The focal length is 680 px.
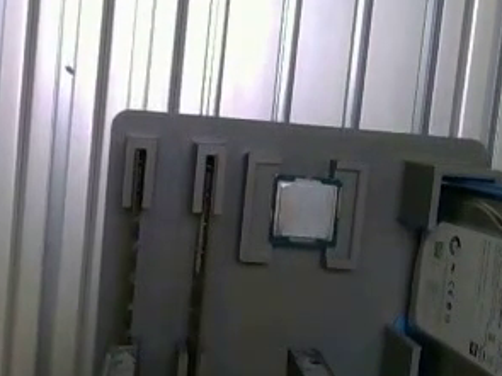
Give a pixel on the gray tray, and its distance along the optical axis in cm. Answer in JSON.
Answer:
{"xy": [296, 312], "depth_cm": 37.9}

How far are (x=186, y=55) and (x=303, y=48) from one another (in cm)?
6.4

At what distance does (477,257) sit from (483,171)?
0.182 ft

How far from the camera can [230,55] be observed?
366mm

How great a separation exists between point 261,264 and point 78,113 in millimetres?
129

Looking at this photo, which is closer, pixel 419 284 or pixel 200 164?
pixel 200 164

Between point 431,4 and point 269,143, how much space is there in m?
0.120

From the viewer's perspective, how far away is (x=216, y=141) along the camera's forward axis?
36.0 cm

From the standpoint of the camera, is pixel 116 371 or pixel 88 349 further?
pixel 88 349

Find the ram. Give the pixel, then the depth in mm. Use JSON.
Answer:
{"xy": [198, 278], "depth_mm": 365}

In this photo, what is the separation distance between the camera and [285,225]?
36.2cm

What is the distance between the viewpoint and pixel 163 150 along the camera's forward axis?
0.356 metres

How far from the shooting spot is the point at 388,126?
1.261 ft

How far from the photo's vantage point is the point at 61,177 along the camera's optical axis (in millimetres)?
358

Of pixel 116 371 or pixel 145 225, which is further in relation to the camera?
pixel 145 225

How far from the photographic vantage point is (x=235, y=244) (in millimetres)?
368

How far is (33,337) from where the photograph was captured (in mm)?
362

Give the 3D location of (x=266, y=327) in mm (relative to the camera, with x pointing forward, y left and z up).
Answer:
(377, -8, -77)

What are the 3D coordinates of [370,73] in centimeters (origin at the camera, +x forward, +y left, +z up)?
(38.0, -6.4, 6.3)
